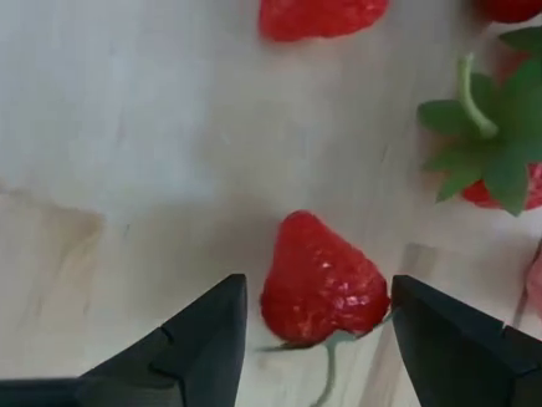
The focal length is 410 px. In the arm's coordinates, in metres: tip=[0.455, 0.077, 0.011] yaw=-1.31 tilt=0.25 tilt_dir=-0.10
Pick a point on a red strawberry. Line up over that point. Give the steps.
Red strawberry: at (322, 283)
Going straight down, the gripper lands at: (329, 293)
Offset right in the picture ~ -0.004 m
Offset up in the picture ~ 0.007 m
Picture right, in the arm's axes = (cos(yaw), sin(yaw)) = (cos(-1.31), sin(-1.31)) = (0.258, -0.966)
Picture up, in the arm's axes = (-sin(yaw), cos(yaw)) = (0.966, 0.258)
Move = offset right * picture right + offset up * picture up = -0.004 * (0.258, -0.966) + 0.007 * (0.966, 0.258) = (0.006, 0.006) m
Goal = tip + move = (0.455, 0.077) + (0.006, 0.006) = (0.461, 0.083) m
Length of the move = sqrt(0.006**2 + 0.006**2) = 0.008 m
Lined up to begin with (within 0.02 m)? 0.008 < 0.02, so yes
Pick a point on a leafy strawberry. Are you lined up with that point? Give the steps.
Leafy strawberry: at (523, 162)
Going straight down, the gripper lands at: (329, 293)
Offset right in the picture ~ 0.046 m
Offset up in the picture ~ 0.035 m
Picture right, in the arm's axes = (cos(yaw), sin(yaw)) = (cos(-1.31), sin(-1.31)) = (0.258, -0.966)
Picture up, in the arm's axes = (-sin(yaw), cos(yaw)) = (0.966, 0.258)
Move = offset right * picture right + offset up * picture up = 0.046 * (0.258, -0.966) + 0.035 * (0.966, 0.258) = (0.046, -0.035) m
Goal = tip + move = (0.455, 0.077) + (0.046, -0.035) = (0.501, 0.042) m
Length of the move = sqrt(0.046**2 + (-0.035)**2) = 0.058 m
Lined up (within 0.02 m)? 0.058 >= 0.02, so no
